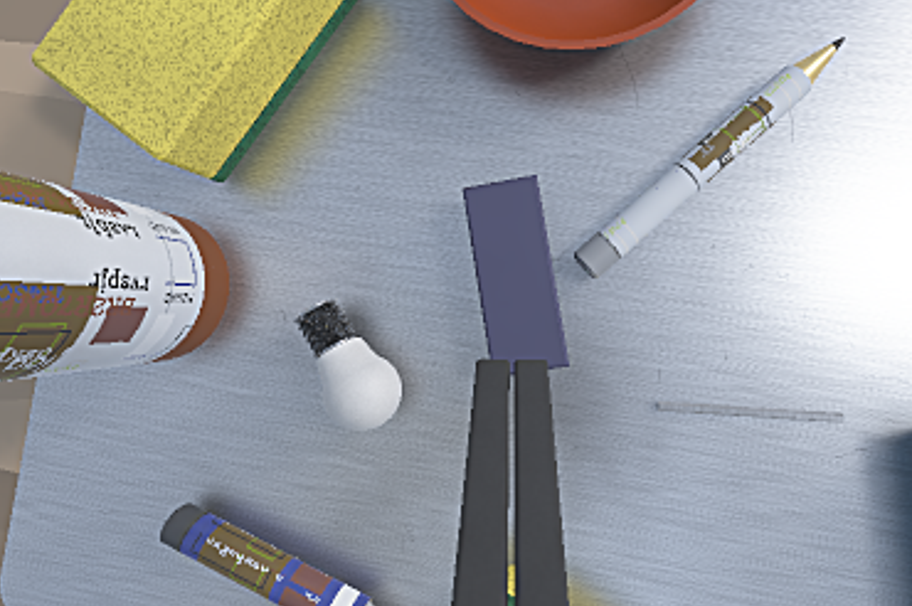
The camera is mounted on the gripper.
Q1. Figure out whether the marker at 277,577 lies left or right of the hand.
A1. Left.

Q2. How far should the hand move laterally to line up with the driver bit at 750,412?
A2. Right 8.5 centimetres.

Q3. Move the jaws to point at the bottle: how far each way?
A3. Left 12.0 centimetres, up 0.1 centimetres.

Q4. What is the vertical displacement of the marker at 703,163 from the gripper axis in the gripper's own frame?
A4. Up 1.0 centimetres.

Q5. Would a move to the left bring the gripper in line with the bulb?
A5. Yes.

